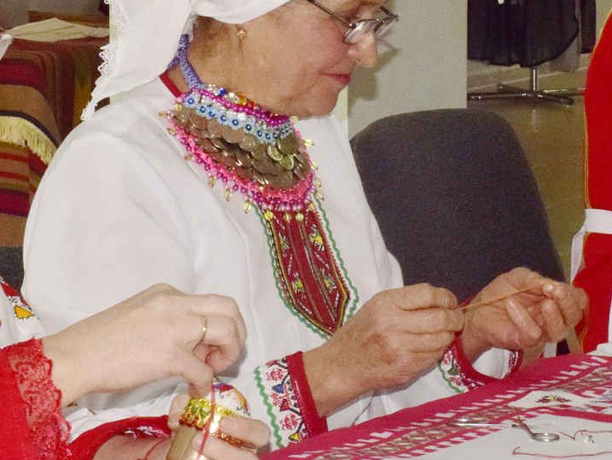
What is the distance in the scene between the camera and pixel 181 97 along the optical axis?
2548mm

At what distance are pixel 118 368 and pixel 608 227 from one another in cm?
176

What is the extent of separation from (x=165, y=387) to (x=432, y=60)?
1592 mm

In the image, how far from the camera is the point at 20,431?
171cm

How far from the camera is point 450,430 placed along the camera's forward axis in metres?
2.15

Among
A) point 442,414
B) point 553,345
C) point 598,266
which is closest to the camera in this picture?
point 442,414

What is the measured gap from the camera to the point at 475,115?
3.23 m

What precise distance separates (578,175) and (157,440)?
4973 millimetres

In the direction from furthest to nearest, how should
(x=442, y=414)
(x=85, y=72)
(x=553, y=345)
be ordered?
(x=85, y=72) → (x=553, y=345) → (x=442, y=414)

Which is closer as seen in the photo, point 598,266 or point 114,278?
point 114,278

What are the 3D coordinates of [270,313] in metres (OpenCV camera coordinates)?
(-0.04, 0.11, 2.52)

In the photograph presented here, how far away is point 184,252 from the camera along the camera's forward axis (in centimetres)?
246

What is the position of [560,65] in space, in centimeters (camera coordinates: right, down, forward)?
(108, -69, 819)

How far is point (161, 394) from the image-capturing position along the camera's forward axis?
2.48 m

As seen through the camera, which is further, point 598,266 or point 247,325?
point 598,266

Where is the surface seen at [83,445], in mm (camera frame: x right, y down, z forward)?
(-226, 220, 2026)

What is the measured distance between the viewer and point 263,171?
255 centimetres

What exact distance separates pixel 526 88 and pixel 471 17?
0.80m

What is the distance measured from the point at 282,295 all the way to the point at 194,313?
847 mm

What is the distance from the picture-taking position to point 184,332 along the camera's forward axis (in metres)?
1.68

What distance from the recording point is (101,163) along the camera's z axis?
96.5 inches

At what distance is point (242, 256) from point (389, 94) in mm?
1393
